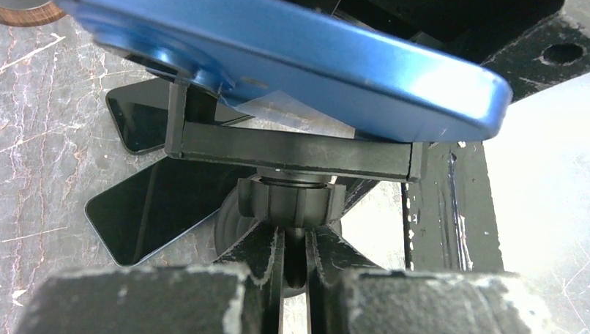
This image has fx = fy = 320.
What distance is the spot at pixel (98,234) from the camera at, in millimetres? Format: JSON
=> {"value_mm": 265}
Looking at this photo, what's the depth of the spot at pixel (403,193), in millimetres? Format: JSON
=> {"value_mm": 349}
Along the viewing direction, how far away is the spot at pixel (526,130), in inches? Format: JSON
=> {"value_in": 16.6}
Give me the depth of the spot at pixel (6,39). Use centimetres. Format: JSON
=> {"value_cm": 30.9}
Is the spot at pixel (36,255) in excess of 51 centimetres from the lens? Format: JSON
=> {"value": false}
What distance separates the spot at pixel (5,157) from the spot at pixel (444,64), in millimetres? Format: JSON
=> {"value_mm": 350}
